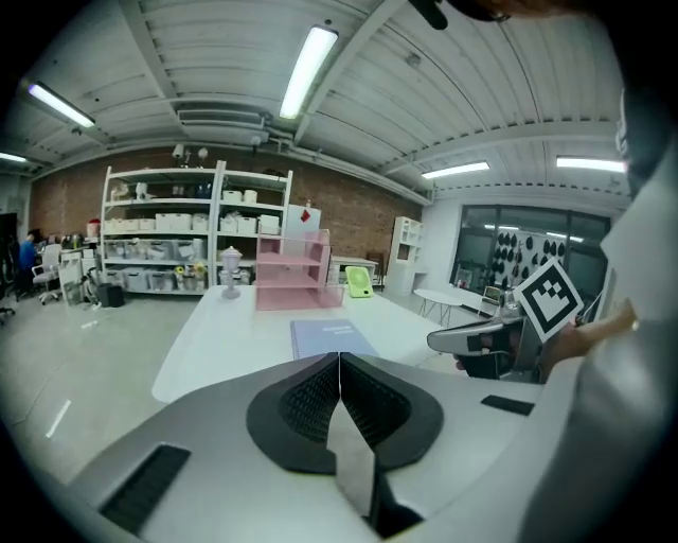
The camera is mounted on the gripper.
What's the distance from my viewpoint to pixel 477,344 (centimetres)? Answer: Roughly 14 cm from the viewpoint.
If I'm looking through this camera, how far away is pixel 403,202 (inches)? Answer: Pixel 403,202 sits about 153 in away.
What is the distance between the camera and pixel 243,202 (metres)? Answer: Maybe 2.00 m.
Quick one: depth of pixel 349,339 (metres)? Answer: About 0.40 m from the camera.
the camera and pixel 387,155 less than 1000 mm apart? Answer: No.
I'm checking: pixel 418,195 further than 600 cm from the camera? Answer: No.
